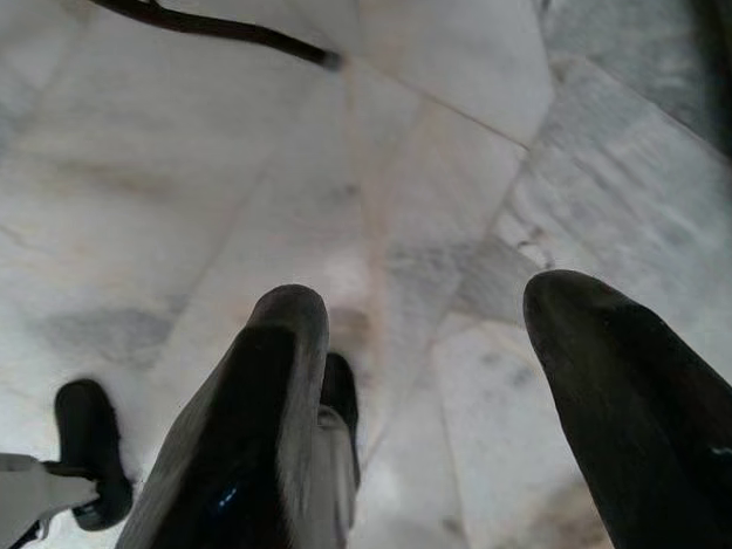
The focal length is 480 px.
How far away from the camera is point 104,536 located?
0.64 m

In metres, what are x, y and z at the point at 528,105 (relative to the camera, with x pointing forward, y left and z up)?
(0.682, -0.237, 0.246)

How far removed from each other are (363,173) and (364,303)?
18.4cm

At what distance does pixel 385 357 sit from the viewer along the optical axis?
655mm

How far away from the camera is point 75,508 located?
0.55 metres

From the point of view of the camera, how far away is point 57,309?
65.4 cm

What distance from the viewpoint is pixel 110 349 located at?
0.65 metres

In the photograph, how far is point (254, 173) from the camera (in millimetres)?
665

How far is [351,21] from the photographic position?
68.1cm

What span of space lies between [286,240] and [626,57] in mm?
570

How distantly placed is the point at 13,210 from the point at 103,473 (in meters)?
0.39

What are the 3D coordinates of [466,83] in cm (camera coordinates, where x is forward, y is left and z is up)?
(68.1, -14.7, 27.7)

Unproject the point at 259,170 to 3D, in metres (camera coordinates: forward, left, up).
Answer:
(0.665, 0.150, 0.147)

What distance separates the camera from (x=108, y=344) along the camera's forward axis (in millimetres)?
651

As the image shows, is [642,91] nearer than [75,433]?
No

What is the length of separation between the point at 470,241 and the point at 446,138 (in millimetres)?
152

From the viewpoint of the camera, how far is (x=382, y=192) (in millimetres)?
667

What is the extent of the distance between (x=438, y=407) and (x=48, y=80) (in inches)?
28.56

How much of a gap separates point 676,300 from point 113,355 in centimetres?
80.1
